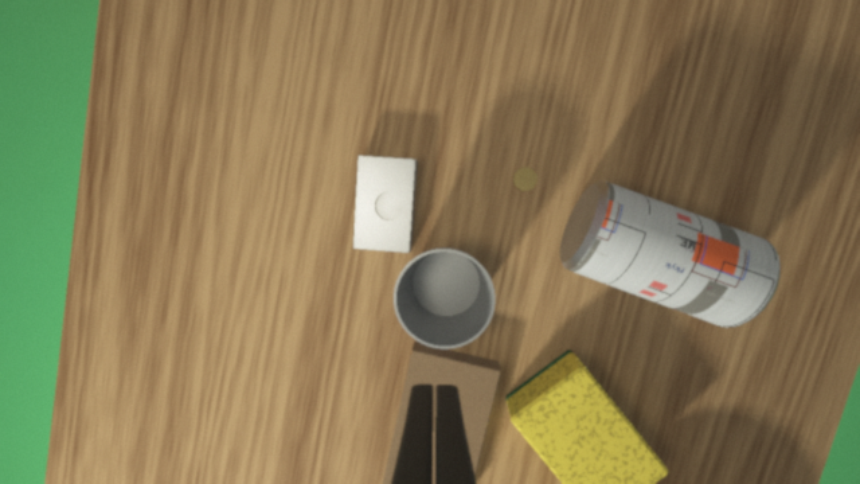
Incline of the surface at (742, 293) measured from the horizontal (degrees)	13
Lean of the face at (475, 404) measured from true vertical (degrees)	90
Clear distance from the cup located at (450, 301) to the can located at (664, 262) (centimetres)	5
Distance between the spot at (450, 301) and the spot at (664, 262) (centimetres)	15
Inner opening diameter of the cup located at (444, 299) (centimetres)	6
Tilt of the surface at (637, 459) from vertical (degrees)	90
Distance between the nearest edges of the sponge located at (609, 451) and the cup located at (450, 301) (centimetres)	7
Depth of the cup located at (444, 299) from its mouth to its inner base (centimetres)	5
